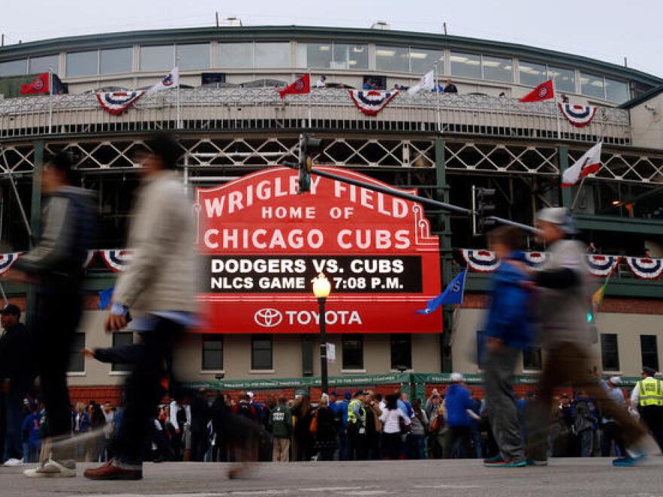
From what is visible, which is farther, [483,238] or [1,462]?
[483,238]

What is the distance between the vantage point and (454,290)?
2882 centimetres

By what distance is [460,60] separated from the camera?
140ft

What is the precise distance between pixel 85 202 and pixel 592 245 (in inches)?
1168

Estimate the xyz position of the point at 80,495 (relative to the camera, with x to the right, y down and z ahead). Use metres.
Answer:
(-1.35, 1.33, 4.68)

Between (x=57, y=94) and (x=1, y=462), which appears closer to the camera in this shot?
(x=1, y=462)

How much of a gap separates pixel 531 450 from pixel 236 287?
2163cm

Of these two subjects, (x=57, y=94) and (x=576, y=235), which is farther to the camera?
(x=57, y=94)

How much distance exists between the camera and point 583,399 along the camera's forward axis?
21502mm

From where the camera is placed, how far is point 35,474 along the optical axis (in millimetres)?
6621

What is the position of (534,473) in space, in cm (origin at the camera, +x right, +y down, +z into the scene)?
(179, 198, 776)

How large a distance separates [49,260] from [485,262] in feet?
90.9

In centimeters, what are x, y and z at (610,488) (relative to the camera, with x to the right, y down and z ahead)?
(169, 146, 538)

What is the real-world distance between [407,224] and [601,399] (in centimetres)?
2385

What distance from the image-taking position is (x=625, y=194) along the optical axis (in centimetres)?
3951

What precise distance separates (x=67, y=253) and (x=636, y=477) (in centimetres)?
446

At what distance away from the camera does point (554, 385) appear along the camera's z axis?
7.97 m

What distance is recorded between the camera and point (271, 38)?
41.0 m

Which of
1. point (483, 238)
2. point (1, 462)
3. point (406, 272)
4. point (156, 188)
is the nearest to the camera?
point (156, 188)

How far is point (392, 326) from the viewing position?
30630 millimetres

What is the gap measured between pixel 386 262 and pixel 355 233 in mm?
1511

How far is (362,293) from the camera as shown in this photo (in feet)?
100

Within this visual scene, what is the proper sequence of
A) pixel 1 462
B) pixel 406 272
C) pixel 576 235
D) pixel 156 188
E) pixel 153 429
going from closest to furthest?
pixel 156 188 < pixel 576 235 < pixel 1 462 < pixel 153 429 < pixel 406 272
